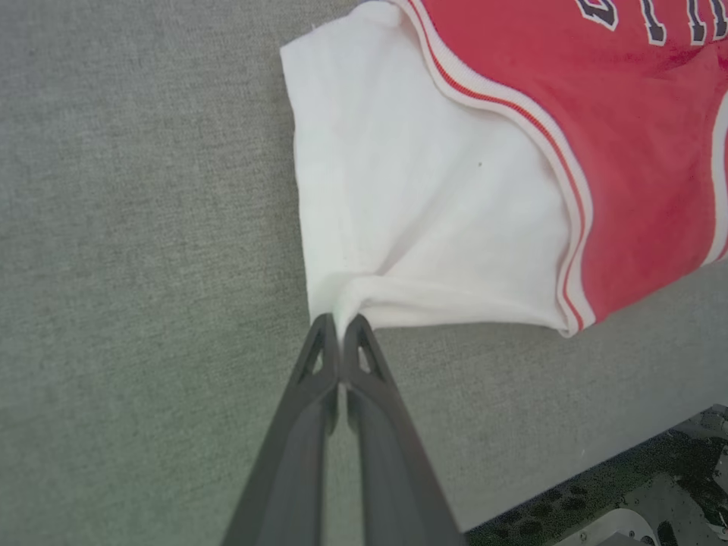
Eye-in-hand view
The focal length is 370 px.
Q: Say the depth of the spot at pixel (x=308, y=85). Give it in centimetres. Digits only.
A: 12.5
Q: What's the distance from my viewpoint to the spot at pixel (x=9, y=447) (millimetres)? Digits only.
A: 107
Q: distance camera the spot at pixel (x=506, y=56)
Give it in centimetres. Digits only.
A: 14.3
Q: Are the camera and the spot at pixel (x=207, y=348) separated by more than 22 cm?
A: No
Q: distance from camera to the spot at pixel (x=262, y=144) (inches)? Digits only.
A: 5.2
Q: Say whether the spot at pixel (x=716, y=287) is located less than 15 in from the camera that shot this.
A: Yes
